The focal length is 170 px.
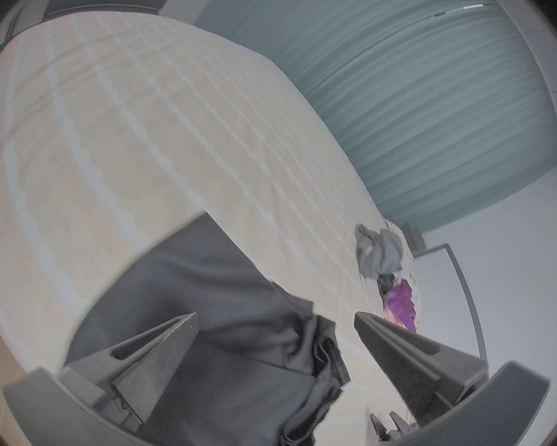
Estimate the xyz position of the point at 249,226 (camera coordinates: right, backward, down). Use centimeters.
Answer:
(-3.9, -22.8, 0.4)

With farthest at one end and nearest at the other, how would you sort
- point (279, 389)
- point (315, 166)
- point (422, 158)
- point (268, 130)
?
point (422, 158)
point (315, 166)
point (268, 130)
point (279, 389)

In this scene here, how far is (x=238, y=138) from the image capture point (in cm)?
28.9

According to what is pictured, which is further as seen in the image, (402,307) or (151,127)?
(402,307)

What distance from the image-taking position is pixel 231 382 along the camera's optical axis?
0.369 ft

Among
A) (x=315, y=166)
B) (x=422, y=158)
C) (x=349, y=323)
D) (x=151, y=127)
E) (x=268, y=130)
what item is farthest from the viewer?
(x=422, y=158)

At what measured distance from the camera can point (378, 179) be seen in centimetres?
140.5

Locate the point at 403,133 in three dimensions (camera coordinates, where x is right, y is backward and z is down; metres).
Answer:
(1.013, -1.116, -0.747)

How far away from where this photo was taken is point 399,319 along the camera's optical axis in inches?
18.68

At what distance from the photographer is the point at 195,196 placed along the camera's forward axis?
18.6 cm

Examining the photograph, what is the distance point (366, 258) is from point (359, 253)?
0.029 metres

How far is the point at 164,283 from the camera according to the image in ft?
0.387

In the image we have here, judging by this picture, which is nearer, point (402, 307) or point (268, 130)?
point (268, 130)

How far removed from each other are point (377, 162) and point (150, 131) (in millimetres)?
1605

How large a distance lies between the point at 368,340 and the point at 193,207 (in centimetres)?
19.5

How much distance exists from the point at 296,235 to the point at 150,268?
225 mm

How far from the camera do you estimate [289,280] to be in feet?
0.787

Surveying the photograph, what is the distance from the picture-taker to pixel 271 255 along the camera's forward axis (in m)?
0.236

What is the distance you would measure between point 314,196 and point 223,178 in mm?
247

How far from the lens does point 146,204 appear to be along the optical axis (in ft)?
0.463

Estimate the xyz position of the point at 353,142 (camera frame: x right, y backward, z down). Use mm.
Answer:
(639, -1327, -697)

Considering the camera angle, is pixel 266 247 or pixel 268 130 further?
pixel 268 130

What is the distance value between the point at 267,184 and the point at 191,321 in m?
0.249
